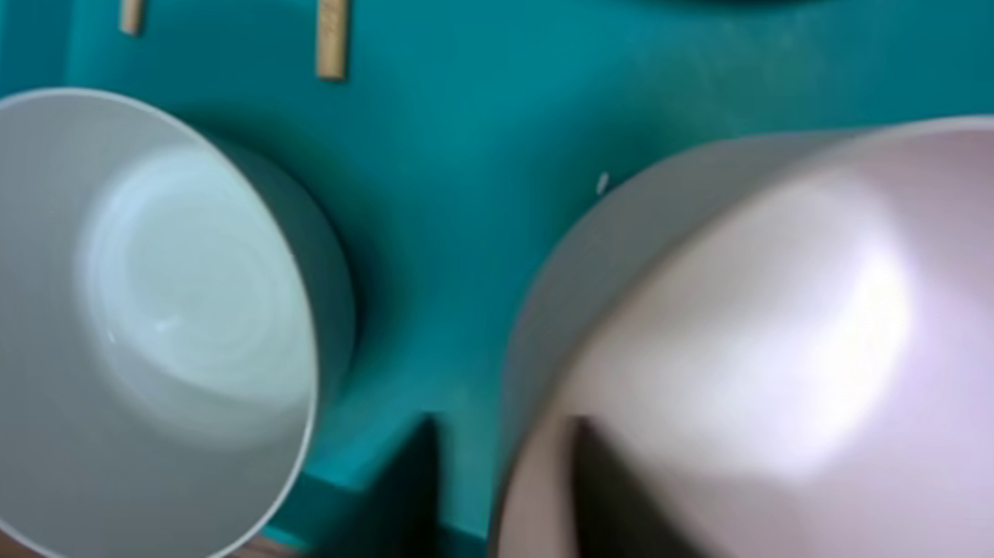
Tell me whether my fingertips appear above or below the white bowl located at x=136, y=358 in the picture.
Below
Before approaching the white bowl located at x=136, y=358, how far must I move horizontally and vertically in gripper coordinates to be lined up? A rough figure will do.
Left 12cm and down 4cm
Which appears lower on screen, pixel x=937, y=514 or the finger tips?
Pixel x=937, y=514
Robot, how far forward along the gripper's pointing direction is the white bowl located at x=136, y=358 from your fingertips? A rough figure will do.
Approx. 8cm
